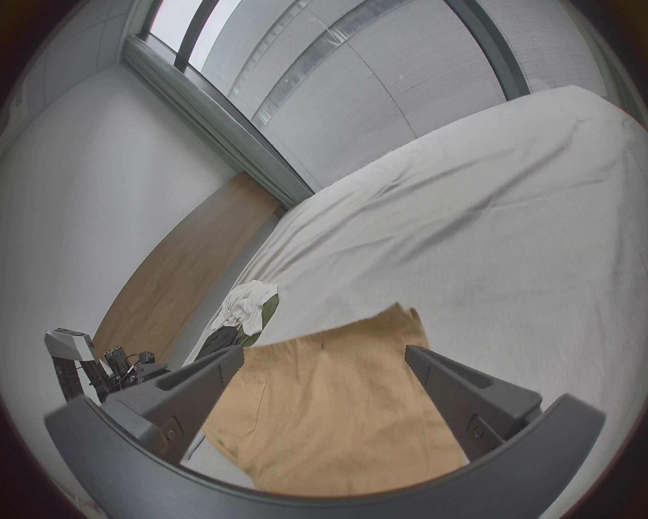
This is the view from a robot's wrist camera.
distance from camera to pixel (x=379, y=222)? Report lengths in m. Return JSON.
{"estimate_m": 0.377}
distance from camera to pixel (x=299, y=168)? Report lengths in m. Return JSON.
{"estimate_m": 1.157}
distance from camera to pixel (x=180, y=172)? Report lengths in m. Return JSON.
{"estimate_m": 0.898}
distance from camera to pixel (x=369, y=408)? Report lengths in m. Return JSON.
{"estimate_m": 0.147}
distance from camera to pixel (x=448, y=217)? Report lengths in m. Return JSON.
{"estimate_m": 0.245}
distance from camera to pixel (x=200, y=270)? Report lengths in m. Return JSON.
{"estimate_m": 0.865}
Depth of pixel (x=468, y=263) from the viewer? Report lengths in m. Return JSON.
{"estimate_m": 0.180}
